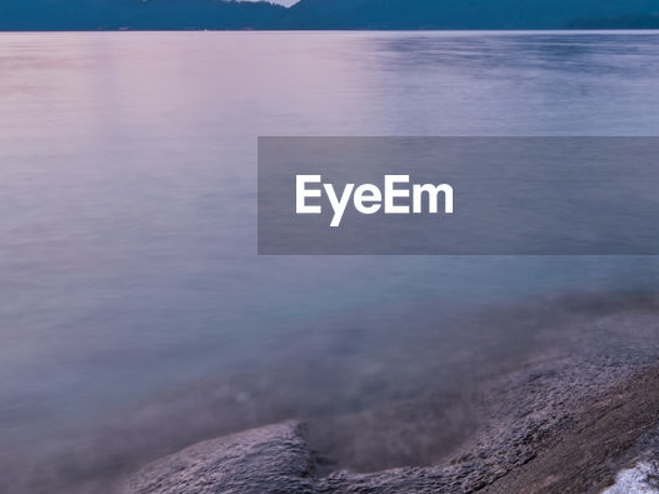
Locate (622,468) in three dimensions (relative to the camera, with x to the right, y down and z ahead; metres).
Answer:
(1.40, 1.07, 4.03)

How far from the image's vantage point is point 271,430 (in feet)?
22.3

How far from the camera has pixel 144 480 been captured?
6.33 m

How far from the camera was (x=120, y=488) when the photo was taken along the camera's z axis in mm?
6359

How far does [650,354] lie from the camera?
7391 millimetres

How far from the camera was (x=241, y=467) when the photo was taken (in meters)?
6.09

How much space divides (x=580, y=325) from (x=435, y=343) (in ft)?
4.94

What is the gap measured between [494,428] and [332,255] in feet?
20.0

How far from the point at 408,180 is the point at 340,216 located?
12.8 ft

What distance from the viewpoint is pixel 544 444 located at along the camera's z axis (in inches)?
231

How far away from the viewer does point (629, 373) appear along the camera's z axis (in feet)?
22.7

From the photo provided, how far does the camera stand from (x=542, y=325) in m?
8.80

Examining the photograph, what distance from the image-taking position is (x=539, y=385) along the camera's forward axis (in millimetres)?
7060

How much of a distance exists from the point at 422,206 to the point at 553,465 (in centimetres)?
1085

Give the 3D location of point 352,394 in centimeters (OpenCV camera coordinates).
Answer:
(23, 125, 757)

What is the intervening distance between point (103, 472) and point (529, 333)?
4114 mm

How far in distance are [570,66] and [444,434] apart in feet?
187

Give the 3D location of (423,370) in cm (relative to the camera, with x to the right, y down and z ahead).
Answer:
(88, 113, 794)
